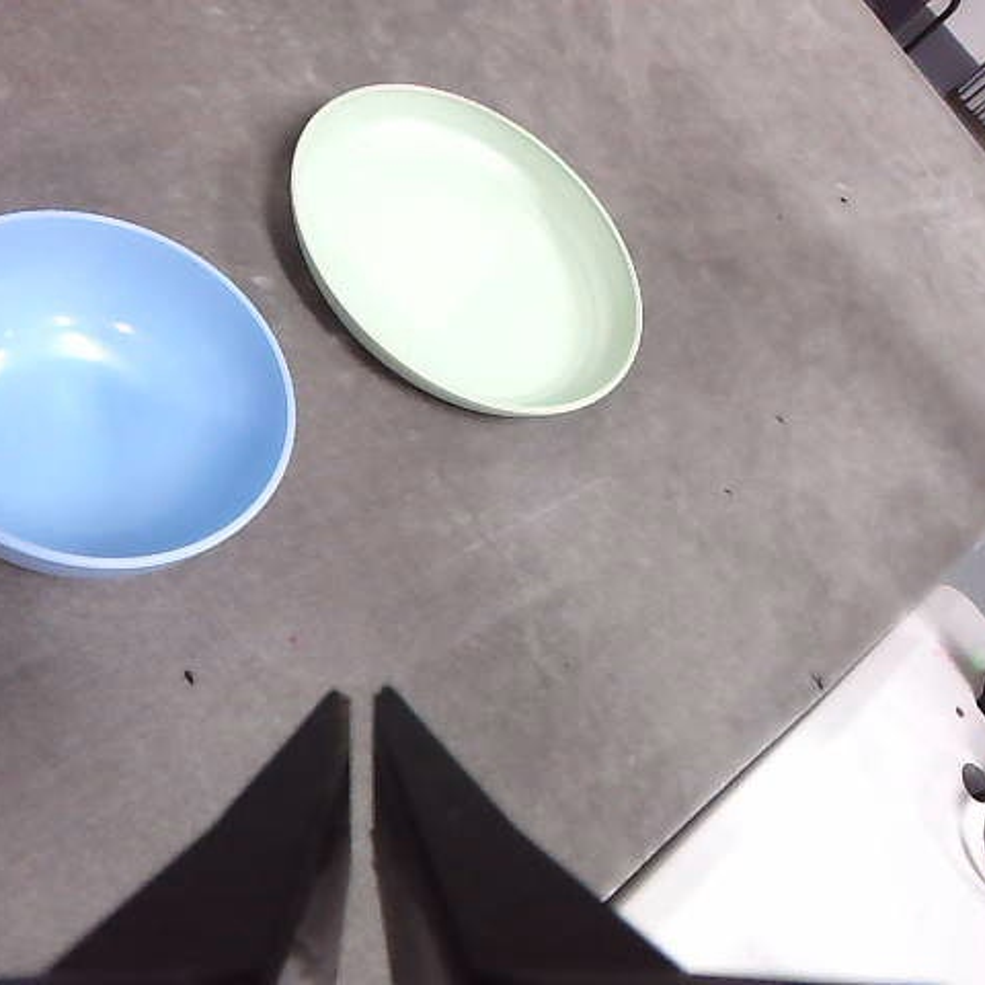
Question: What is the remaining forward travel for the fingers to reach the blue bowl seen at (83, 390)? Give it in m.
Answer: 0.240

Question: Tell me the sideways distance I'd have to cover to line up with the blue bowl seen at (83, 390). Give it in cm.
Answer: 10.7 left

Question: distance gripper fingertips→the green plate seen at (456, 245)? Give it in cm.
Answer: 40.4

